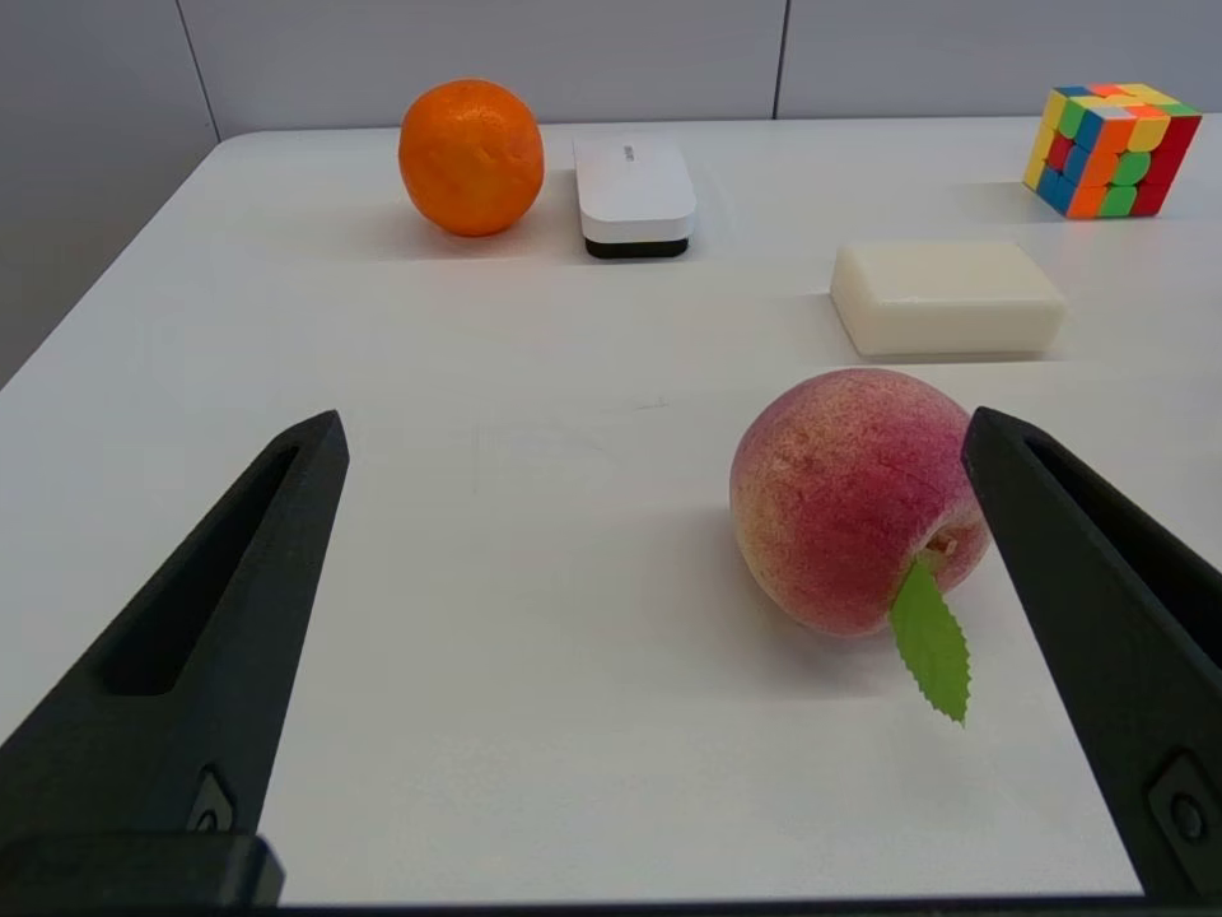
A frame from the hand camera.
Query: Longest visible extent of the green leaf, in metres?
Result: 0.035 m
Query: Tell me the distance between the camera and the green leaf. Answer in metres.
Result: 0.196 m
